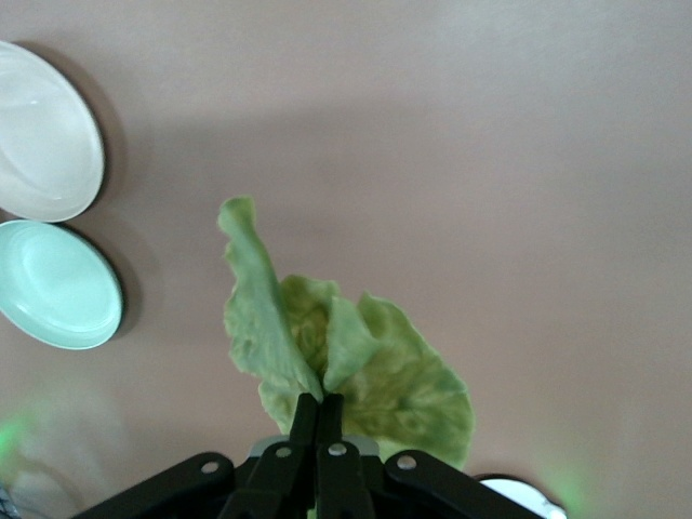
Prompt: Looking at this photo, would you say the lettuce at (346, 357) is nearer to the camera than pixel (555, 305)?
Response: Yep

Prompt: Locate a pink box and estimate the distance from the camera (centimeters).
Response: I don't see a pink box.

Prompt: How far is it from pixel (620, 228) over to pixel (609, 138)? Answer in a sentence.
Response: In the real scene, pixel (620, 228) and pixel (609, 138) are separated by 9.8 cm, point to point.

